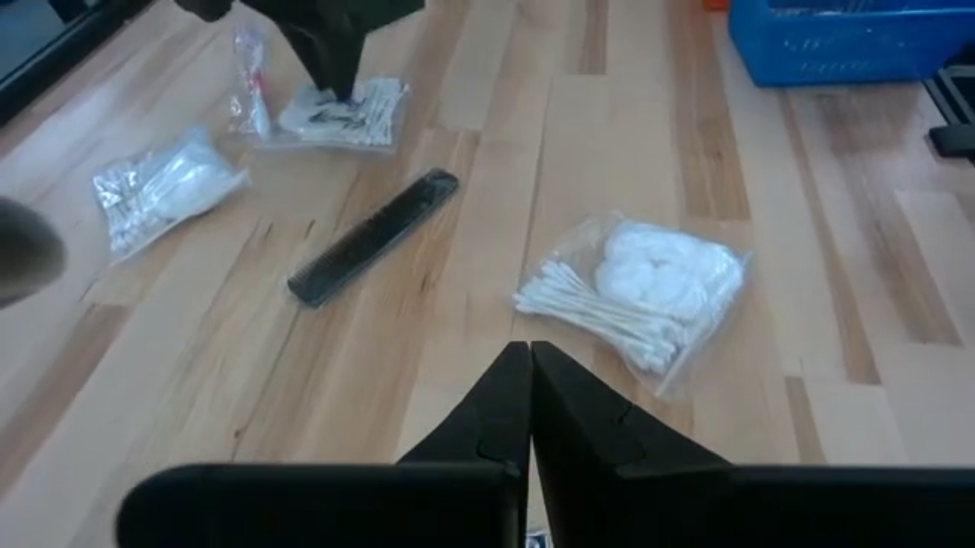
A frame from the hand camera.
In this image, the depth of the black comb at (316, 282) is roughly 29 centimeters.
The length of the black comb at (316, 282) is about 13 centimeters.
